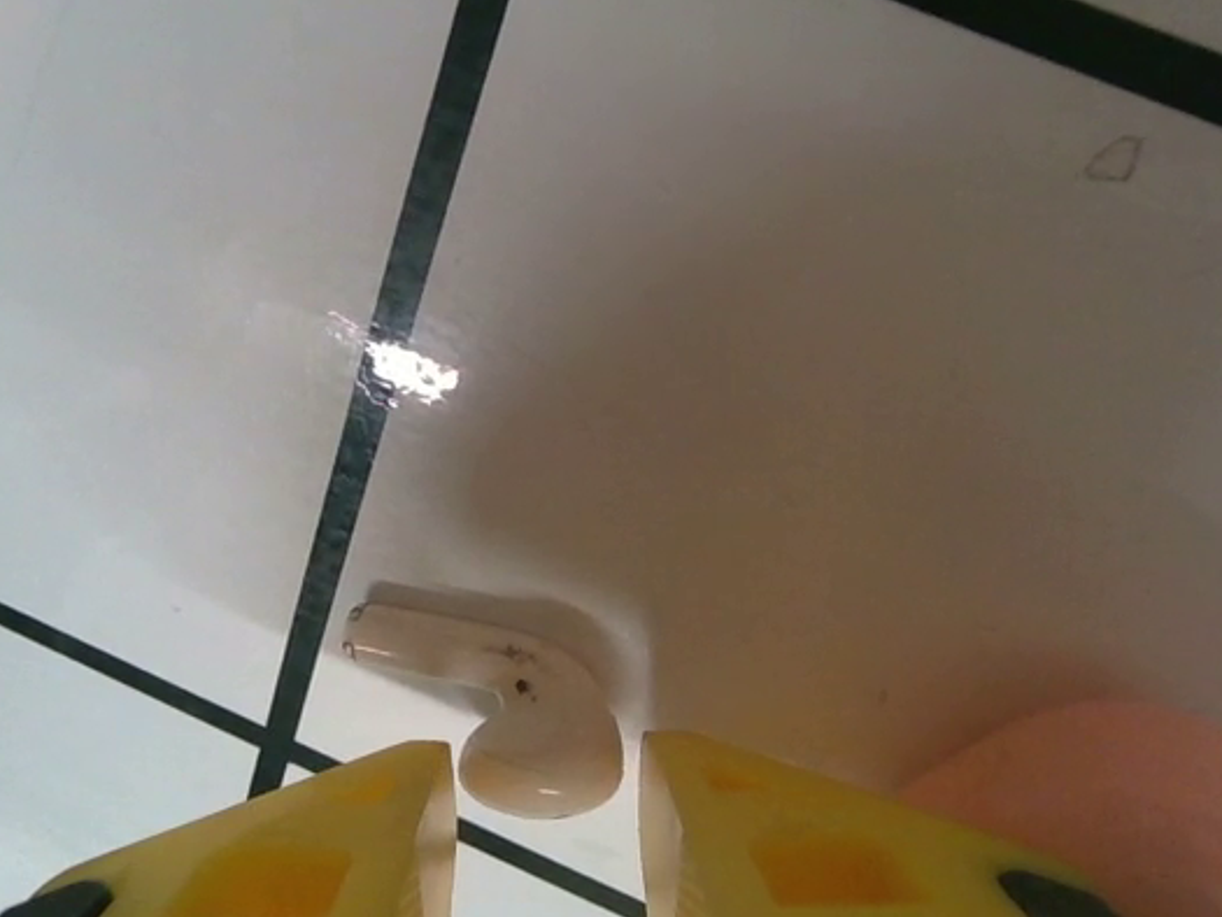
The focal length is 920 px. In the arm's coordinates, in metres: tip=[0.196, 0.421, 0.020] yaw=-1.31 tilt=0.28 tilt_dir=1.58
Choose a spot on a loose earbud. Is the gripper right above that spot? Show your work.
Loose earbud: pixel (515, 713)
Going straight down, the gripper lands at: (545, 786)
Gap right in the picture ≈ -0.003 m
Gap up in the picture ≈ 0.007 m
Picture right, in the arm's axes = (cos(yaw), sin(yaw)) = (cos(-1.31), sin(-1.31)) = (0.258, -0.966)
Picture up, in the arm's axes = (-sin(yaw), cos(yaw)) = (0.966, 0.258)
Move = gap right × picture right + gap up × picture up = -0.003 × (0.258, -0.966) + 0.007 × (0.966, 0.258) = (0.006, 0.005) m
New position = tip + move = (0.196, 0.421) + (0.006, 0.005) = (0.202, 0.426) m
Length of the move = √(0.006² + 0.005²) = 0.008 m
Lined up (within 0.02 m)? 0.008 < 0.02, so yes
